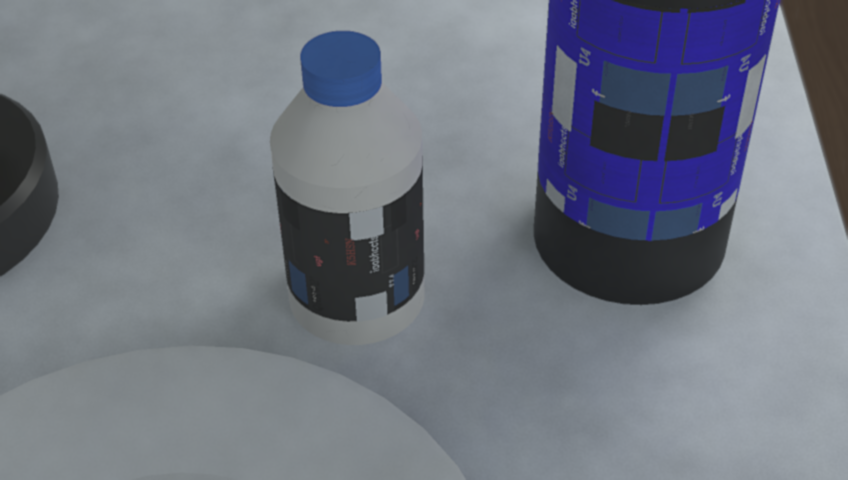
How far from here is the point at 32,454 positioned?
505mm

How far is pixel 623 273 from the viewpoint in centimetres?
55.9

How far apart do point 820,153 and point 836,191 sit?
128.0 cm

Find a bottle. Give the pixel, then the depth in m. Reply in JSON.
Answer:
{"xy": [349, 195], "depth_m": 0.496}

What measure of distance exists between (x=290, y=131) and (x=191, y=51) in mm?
227

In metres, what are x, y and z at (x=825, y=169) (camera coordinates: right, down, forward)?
(0.194, -0.034, 0.634)

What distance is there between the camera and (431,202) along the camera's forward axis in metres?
0.62

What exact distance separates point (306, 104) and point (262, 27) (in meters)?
0.24

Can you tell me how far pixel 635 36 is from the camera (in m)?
0.47

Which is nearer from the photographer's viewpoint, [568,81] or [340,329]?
[568,81]

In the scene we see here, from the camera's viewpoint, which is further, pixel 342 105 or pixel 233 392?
pixel 233 392

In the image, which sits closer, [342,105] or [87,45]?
[342,105]

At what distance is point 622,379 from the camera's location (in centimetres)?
54.3

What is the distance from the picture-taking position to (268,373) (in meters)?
0.53

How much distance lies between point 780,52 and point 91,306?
380 millimetres

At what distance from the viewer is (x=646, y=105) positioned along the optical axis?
1.622 ft

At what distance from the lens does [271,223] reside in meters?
0.61

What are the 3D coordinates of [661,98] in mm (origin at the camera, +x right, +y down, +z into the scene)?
(89, -53, 491)
